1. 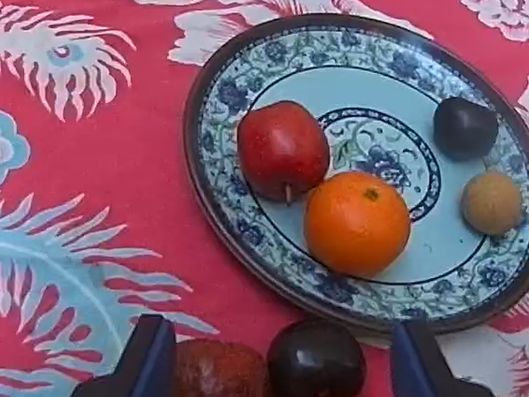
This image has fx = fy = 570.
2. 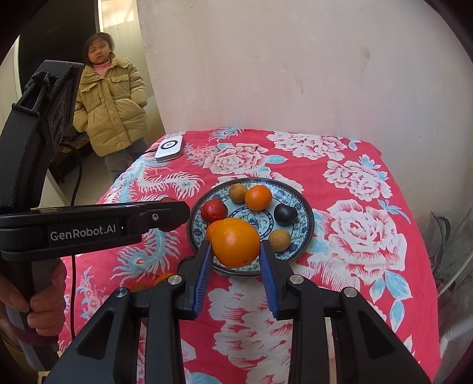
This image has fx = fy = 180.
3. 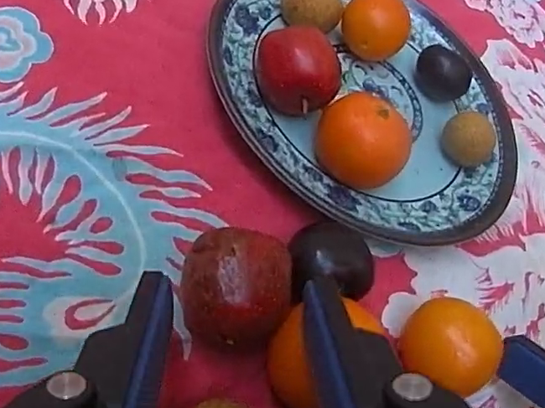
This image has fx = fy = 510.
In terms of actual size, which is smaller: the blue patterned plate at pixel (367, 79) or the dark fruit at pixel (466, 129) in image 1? dark fruit
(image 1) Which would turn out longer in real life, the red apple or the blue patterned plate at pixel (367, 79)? blue patterned plate
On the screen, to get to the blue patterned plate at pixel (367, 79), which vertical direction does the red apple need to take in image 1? up
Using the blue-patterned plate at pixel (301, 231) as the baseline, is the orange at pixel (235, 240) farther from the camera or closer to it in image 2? closer
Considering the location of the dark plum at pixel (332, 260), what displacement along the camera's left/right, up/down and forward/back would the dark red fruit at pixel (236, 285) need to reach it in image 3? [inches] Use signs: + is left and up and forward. [-1.1, +0.1, +0.7]
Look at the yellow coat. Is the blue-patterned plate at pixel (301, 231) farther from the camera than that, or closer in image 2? closer
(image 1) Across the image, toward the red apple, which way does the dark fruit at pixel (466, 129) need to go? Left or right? left
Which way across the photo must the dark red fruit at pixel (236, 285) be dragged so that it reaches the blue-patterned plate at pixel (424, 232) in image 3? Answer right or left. right
